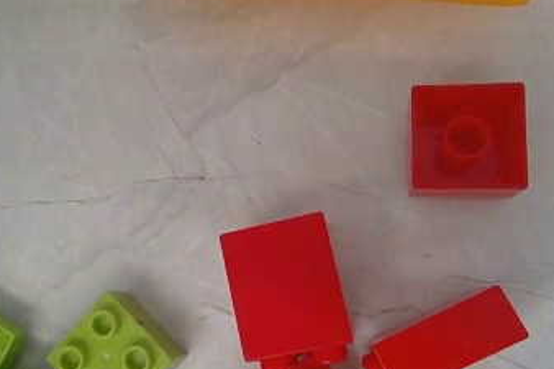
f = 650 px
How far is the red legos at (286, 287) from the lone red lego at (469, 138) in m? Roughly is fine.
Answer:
~0.07 m
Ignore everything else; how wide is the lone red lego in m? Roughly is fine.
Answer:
~0.03 m
